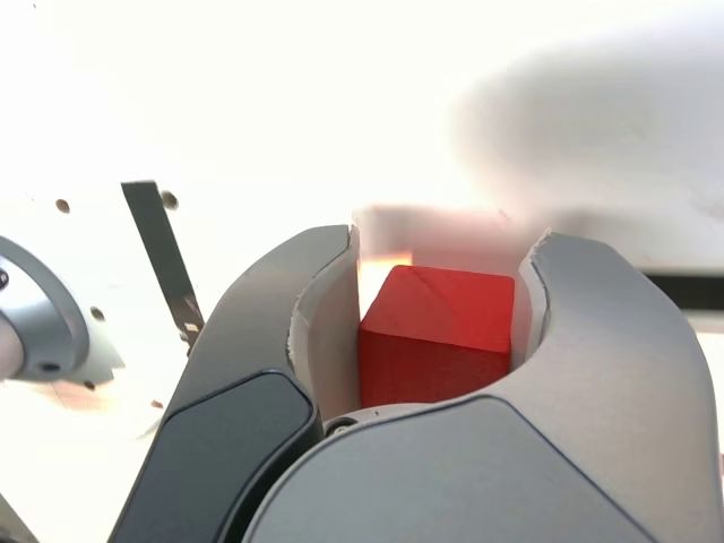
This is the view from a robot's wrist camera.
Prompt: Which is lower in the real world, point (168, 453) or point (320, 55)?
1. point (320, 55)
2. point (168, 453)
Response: 1

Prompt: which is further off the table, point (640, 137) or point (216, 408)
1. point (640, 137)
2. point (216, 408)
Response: 2

